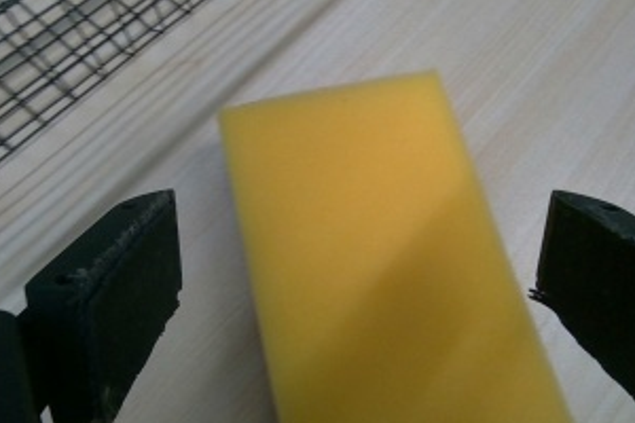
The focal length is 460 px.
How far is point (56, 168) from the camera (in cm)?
15.3
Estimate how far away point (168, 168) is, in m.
0.157
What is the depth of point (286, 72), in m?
0.172
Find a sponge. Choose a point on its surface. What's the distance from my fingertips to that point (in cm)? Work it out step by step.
Where the fingertips would meet: pixel (361, 210), depth ≈ 11.2 cm
Sponge: pixel (388, 256), depth ≈ 12.3 cm
Forward = object depth - fingertip depth = 12.3 - 11.2 = 1.1 cm
Right of the fingertips ≈ 0.8 cm
Down from the fingertips ≈ 1.3 cm
Total distance = sqrt(forward^2 + right^2 + down^2) = sqrt(1.1^2 + 0.8^2 + 1.3^2) = 1.9 cm
